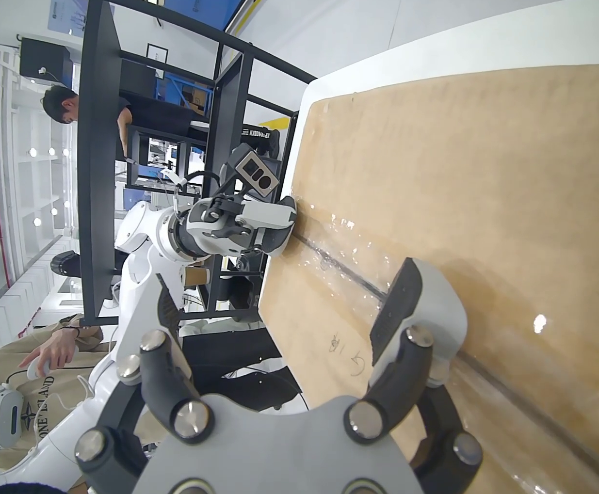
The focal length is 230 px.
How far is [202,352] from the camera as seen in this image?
0.814 m

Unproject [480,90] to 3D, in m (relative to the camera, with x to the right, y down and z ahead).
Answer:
(0.081, -0.069, 0.101)

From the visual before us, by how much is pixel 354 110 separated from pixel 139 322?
7.16 inches

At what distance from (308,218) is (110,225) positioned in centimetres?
80.6

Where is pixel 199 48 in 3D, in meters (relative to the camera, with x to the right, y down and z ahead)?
(-1.286, -2.545, 2.870)

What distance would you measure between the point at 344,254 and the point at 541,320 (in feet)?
0.352

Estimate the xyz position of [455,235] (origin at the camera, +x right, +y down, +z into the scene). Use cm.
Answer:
(7.1, -0.4, 10.9)

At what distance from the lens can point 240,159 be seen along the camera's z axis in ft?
0.934

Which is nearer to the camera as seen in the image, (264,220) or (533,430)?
(533,430)

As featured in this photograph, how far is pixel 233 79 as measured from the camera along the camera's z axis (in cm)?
69.5

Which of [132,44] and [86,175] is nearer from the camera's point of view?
[86,175]

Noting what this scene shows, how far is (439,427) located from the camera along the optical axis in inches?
2.75

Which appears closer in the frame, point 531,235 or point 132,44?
point 531,235

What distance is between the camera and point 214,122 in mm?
811

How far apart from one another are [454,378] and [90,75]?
75.6 cm

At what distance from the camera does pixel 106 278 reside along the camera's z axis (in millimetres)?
716

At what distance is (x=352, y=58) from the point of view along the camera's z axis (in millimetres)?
1268

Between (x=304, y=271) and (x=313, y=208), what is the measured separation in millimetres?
56

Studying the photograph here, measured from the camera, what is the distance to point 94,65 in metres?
0.452

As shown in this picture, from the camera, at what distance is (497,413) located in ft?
0.290

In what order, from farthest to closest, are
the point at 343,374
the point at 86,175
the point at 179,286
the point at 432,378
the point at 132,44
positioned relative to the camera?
the point at 132,44
the point at 86,175
the point at 179,286
the point at 343,374
the point at 432,378

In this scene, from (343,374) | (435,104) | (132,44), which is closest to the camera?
(435,104)

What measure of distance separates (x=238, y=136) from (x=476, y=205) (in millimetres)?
631
